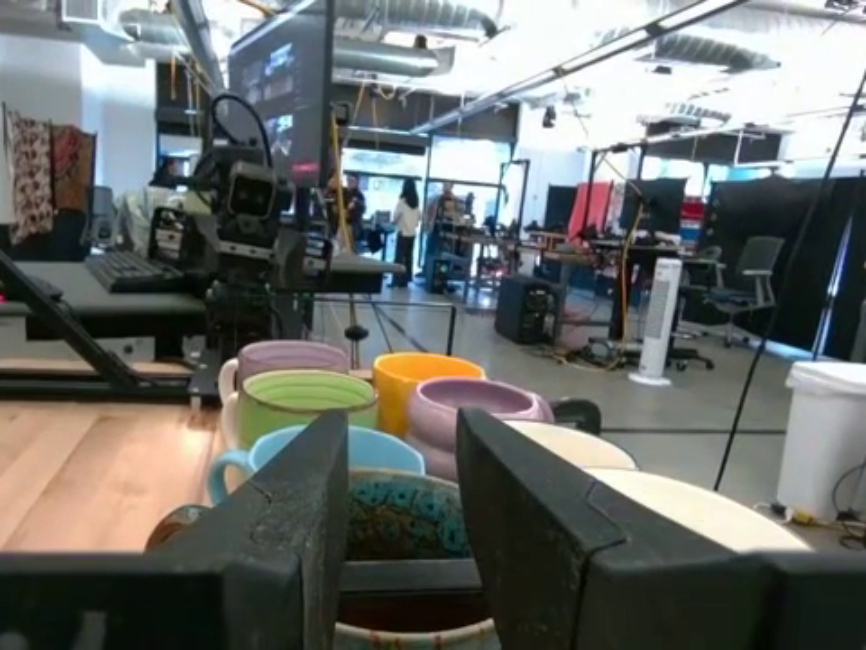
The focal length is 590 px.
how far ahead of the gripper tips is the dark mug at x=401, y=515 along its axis 103mm
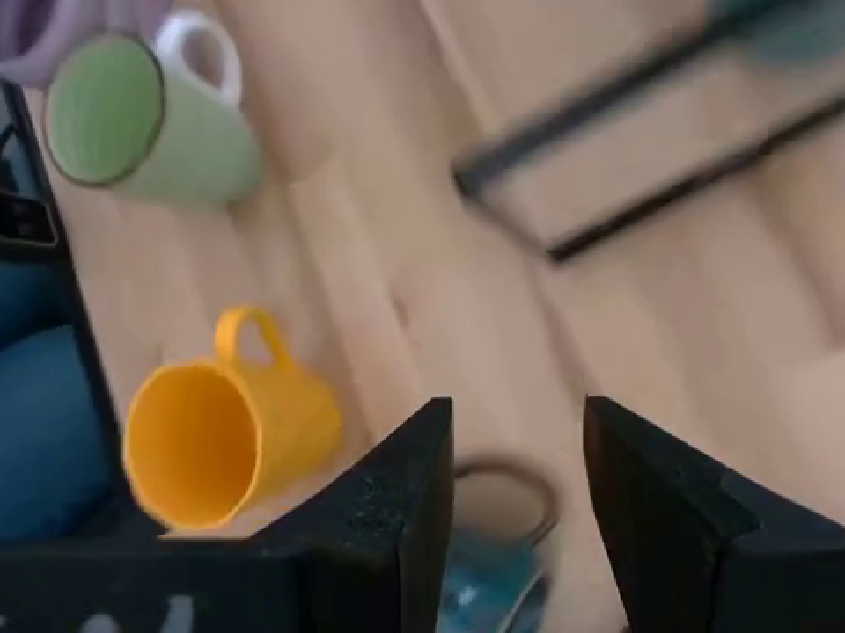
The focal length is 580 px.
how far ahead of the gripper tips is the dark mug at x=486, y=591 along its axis 109mm
